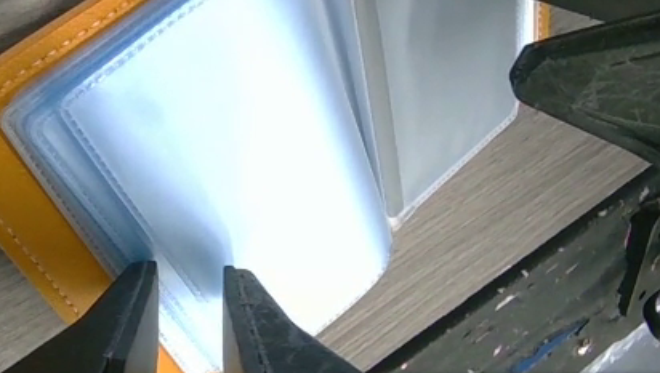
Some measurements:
Of point (x=511, y=368) and point (x=104, y=332), nearest the camera position is point (x=104, y=332).
Along the viewing axis, point (x=545, y=268) lies beyond point (x=64, y=64) by 0.193 m.
A straight line from point (x=271, y=237) to point (x=104, y=332) would be 0.066 m long.
Measured in 3D, the distance from point (x=60, y=349) to point (x=511, y=368) is 0.272 m.
The distance separating point (x=499, y=188) and point (x=545, y=268) is roughly 0.073 m.
The distance from the camera to point (x=60, y=349) comes out to 0.090 m.
The nearer to the camera, of point (x=499, y=188) and point (x=271, y=237), is point (x=271, y=237).
